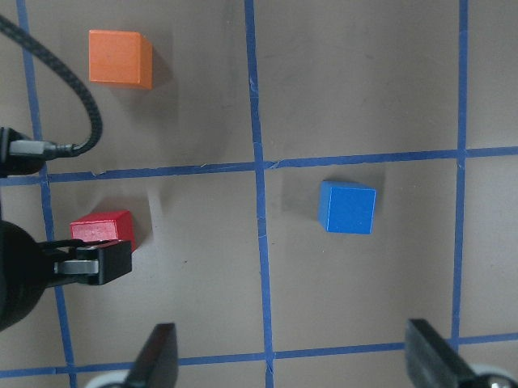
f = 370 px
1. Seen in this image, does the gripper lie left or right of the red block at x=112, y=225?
Right
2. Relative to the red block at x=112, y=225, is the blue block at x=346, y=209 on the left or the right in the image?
Right
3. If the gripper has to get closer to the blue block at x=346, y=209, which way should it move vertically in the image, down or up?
Up
